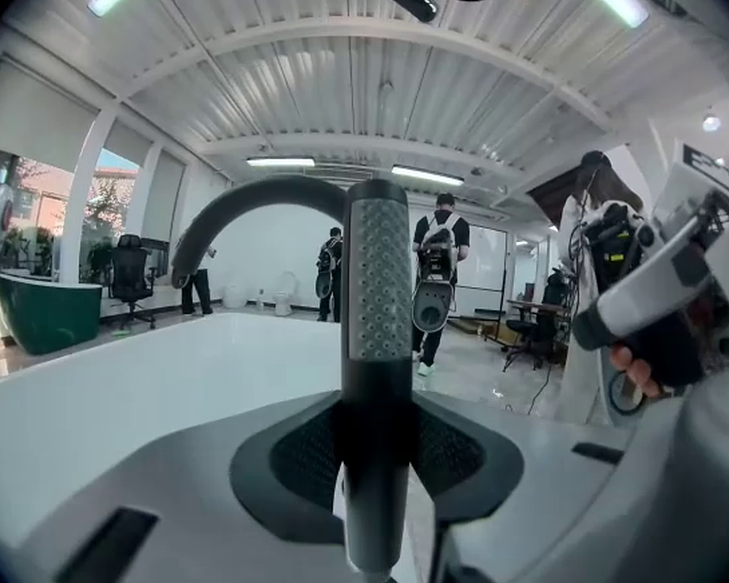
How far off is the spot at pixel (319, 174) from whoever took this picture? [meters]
3.408
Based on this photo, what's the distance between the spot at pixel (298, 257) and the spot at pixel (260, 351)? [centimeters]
349.6
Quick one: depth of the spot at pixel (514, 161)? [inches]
92.6
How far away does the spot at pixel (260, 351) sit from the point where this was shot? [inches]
33.1
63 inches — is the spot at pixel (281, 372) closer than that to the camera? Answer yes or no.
Yes.
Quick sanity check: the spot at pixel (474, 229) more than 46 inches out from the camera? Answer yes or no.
Yes.
